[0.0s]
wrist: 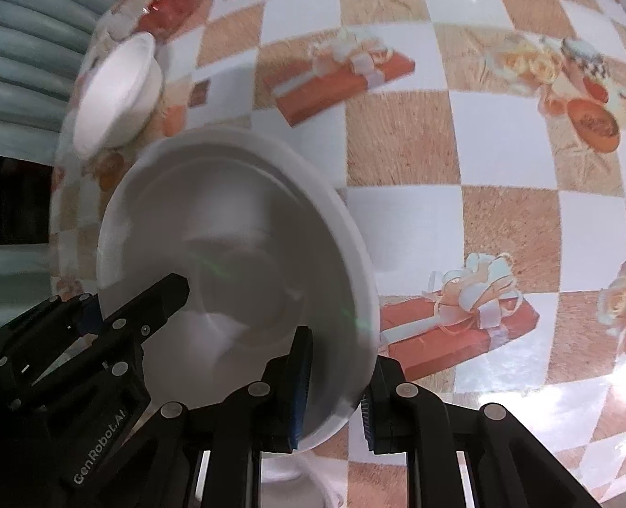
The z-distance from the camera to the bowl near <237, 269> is 0.14 metres.
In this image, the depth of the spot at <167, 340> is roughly 0.13 metres.
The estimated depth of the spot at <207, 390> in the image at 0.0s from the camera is 0.13 metres.
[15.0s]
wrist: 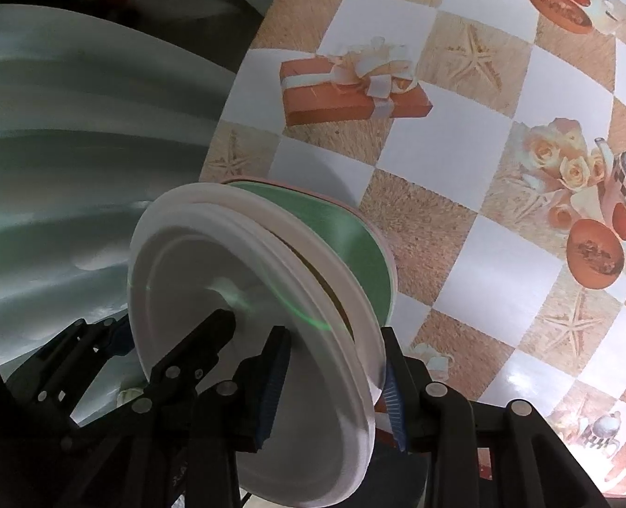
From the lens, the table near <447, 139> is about 0.13 metres away.
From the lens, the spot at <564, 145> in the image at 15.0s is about 0.10 metres away.
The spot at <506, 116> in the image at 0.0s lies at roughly 0.13 metres from the camera.
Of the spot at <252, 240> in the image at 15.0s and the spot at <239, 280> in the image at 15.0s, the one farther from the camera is the spot at <239, 280> in the image at 15.0s.
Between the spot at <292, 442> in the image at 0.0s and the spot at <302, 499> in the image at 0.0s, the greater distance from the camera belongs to the spot at <302, 499> in the image at 0.0s.
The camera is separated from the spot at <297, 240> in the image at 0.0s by 0.12 metres.
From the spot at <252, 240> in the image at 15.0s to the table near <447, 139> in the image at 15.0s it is 0.12 metres.
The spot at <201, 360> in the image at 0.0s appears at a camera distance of 0.14 metres.
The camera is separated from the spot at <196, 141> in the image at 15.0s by 0.51 metres.
